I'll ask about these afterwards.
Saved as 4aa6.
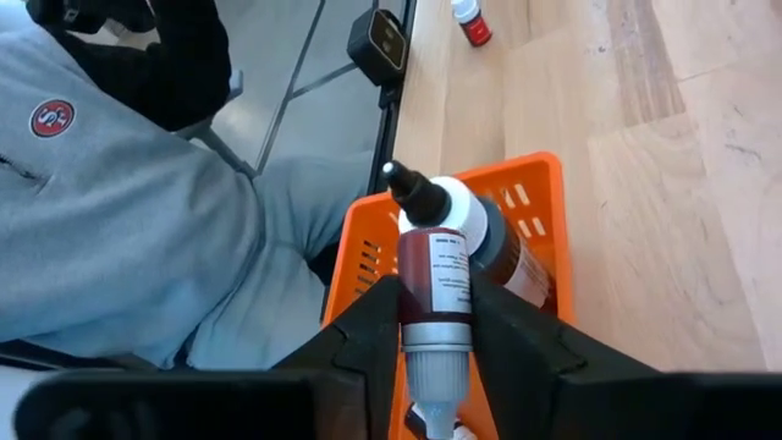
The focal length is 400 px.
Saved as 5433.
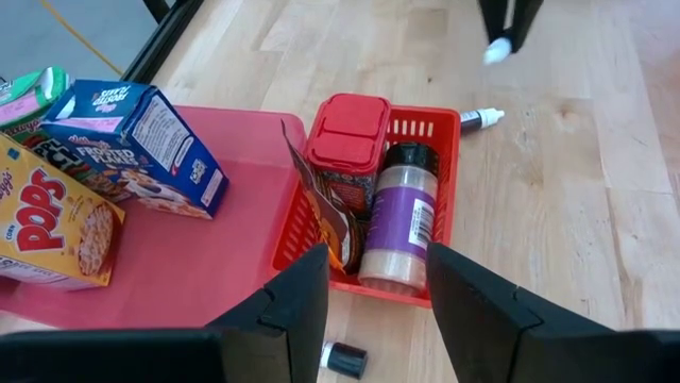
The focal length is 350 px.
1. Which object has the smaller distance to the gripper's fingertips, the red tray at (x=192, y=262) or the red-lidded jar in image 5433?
The red-lidded jar
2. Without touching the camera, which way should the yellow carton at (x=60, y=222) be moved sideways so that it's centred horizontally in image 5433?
Right
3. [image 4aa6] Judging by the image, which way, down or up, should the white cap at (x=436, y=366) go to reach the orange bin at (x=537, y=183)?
Up
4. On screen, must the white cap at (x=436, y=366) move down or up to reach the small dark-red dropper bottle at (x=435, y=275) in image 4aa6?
Up
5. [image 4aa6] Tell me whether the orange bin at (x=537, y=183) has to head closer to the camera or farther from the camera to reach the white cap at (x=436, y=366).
Closer
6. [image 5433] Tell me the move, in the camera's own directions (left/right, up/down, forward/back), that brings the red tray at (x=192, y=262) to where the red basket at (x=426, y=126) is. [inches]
7.8 in to the right; 4.5 in up; 0.7 in back
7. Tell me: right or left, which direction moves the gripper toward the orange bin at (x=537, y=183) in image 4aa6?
Right
